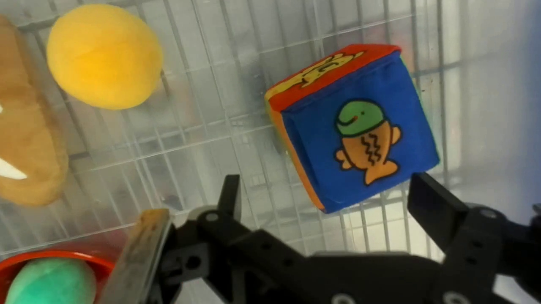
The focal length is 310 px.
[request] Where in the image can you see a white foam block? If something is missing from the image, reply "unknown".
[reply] unknown
